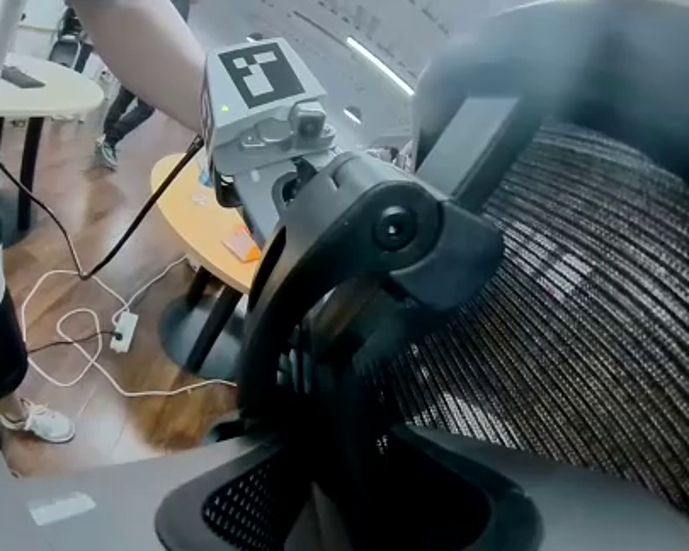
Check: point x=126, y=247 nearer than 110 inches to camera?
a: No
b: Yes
b
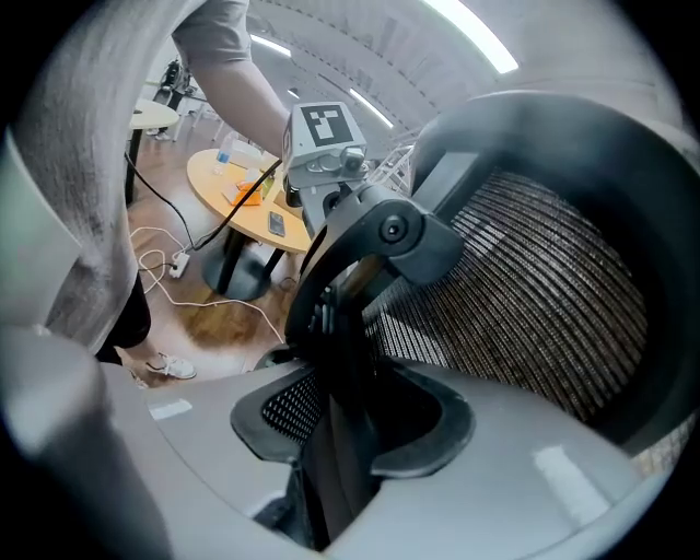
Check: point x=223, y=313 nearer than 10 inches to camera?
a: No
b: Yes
a
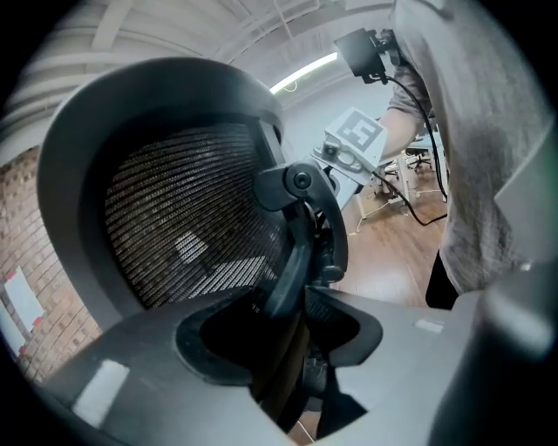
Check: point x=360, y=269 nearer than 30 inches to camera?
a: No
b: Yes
a
